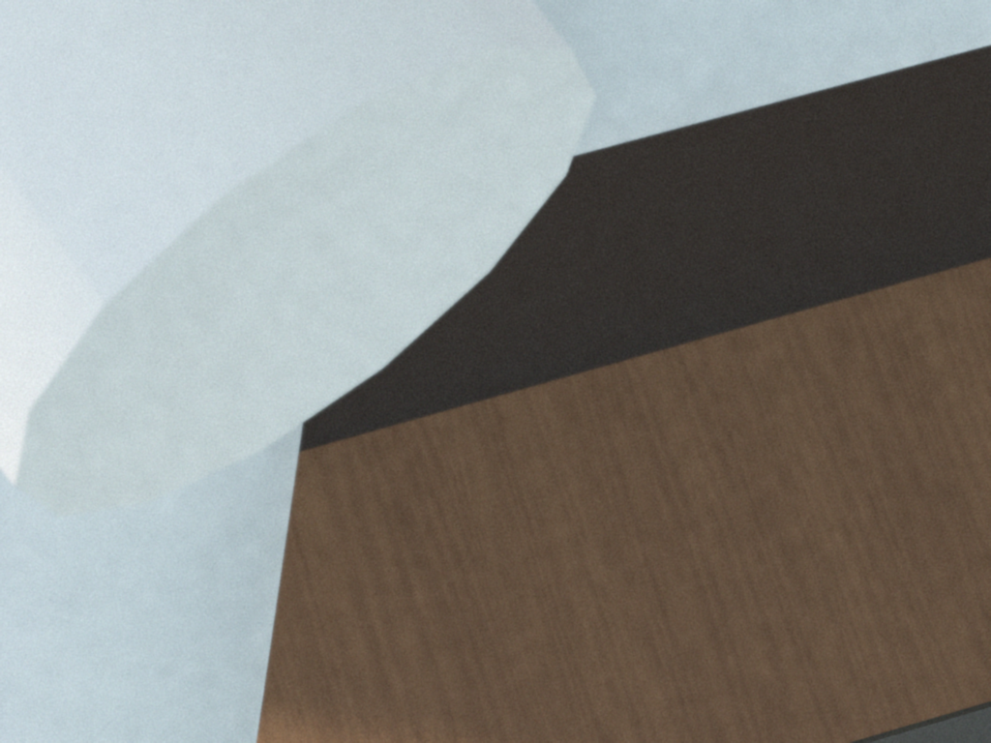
When you look at this picture and think about how far things are from the camera, which would you say is nearer, point [605, 1] or point [182, 146]?
Point [182, 146].

I'd like the distance from the camera to point [315, 371].
47.7 centimetres.

In terms of distance from the camera, does point [220, 742] exceed point [147, 460]?
Yes.

Find the depth of point [32, 539].
53.1 centimetres.

Estimate depth: point [397, 130].
43.3 centimetres.

Point [315, 371] is how far from point [147, 460]?
2.4 centimetres.

What's the spatial distance between point [397, 130] and point [605, 1]?
6.3 centimetres.

